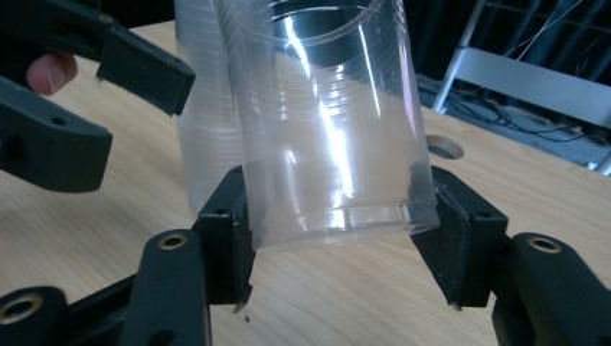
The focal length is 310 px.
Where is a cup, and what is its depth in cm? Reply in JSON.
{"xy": [336, 165], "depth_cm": 7.0}
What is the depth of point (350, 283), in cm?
21.9
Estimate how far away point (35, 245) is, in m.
0.21
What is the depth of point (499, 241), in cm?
7.2
